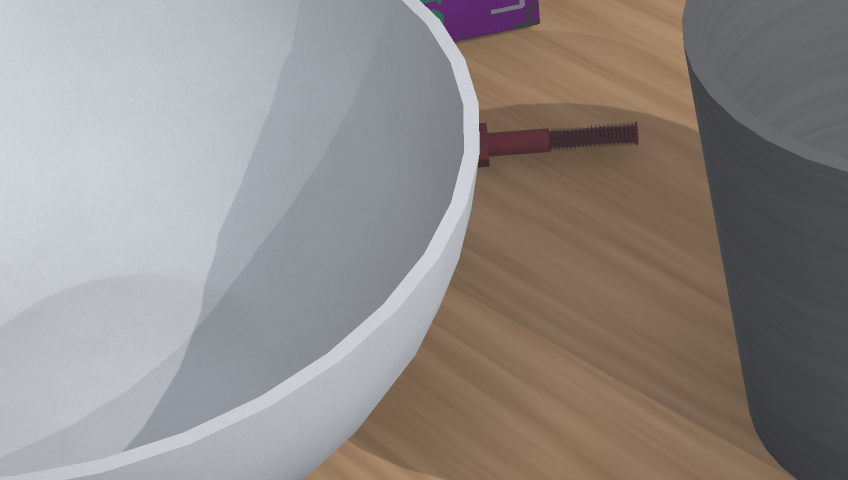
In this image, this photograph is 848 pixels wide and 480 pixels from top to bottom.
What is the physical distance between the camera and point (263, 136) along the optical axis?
1.472 feet

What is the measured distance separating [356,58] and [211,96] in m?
0.043

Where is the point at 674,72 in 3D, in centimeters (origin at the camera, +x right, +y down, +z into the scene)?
(6.3, -4.2, 49.2)

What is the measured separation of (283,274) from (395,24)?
65mm

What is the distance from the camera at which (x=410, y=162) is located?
1.362 ft

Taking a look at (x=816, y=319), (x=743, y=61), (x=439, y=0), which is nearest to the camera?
(x=816, y=319)

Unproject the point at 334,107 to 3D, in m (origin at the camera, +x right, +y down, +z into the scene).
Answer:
(-0.020, -0.030, 0.437)

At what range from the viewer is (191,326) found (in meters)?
0.434

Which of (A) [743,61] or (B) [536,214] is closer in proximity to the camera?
(A) [743,61]

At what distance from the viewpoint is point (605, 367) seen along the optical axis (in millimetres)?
419

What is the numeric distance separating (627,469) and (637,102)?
12.0 centimetres

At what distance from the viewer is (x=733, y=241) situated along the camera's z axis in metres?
0.354

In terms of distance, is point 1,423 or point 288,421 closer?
point 288,421

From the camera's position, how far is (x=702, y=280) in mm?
435

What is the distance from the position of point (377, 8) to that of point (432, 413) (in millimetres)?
87

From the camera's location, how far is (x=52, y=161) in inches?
17.99

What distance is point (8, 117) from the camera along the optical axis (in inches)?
17.89
